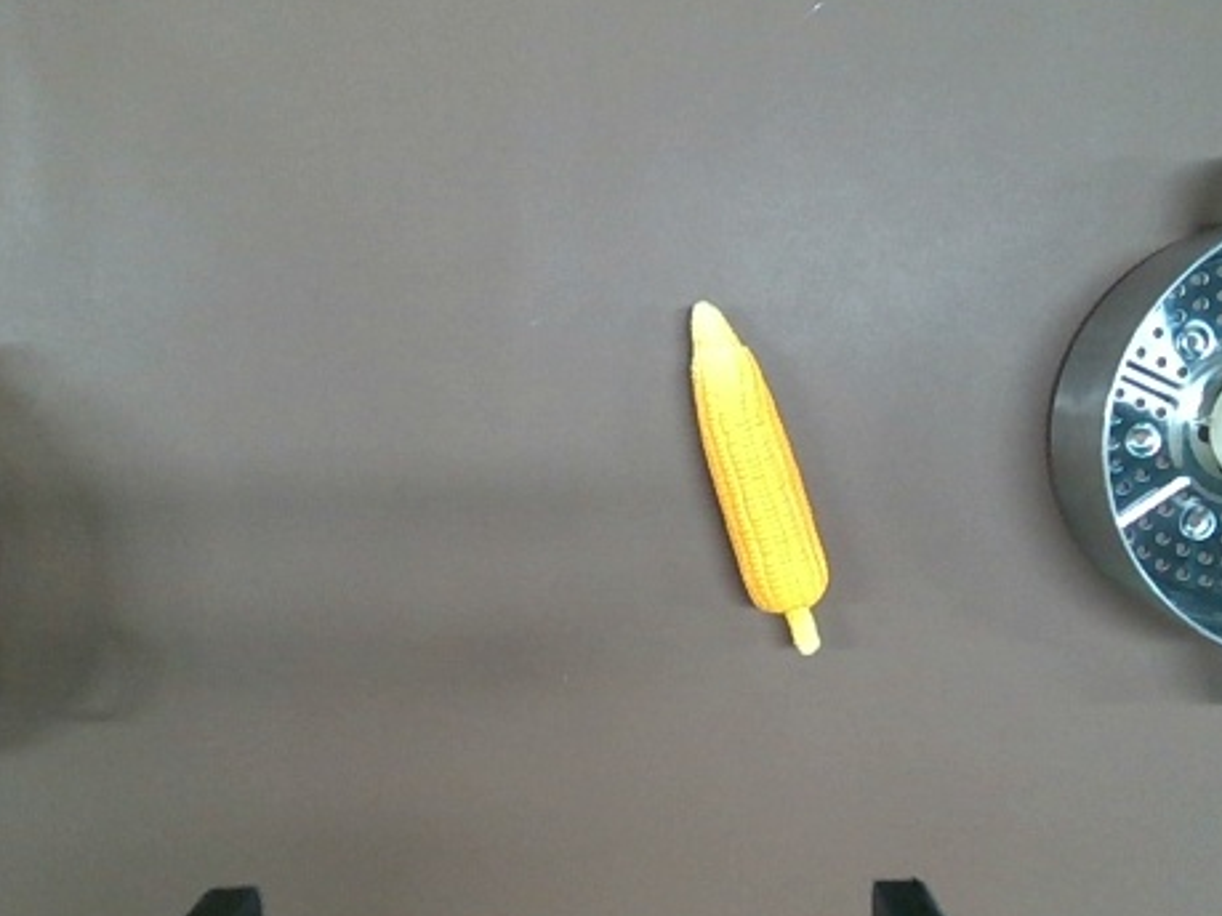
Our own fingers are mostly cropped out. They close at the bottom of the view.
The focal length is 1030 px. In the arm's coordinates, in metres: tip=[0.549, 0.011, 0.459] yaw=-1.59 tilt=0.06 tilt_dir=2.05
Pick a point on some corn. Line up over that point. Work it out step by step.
Corn: at (754, 472)
Going straight down, the gripper lands at: (657, 511)
Gap right in the picture ≈ 0.055 m
Gap up in the picture ≈ 0.027 m
Picture right, in the arm's axes = (cos(yaw), sin(yaw)) = (cos(-1.59), sin(-1.59)) = (-0.019, -1.000)
Picture up, in the arm's axes = (-sin(yaw), cos(yaw)) = (1.000, -0.019)
Move = gap right × picture right + gap up × picture up = 0.055 × (-0.019, -1.000) + 0.027 × (1.000, -0.019) = (0.026, -0.056) m
New position = tip + move = (0.549, 0.011) + (0.026, -0.056) = (0.575, -0.045) m
Distance to move = √(0.026² + (-0.056)²) = 0.062 m
Already lined up (within 0.02 m)? 0.062 ≥ 0.02, so no
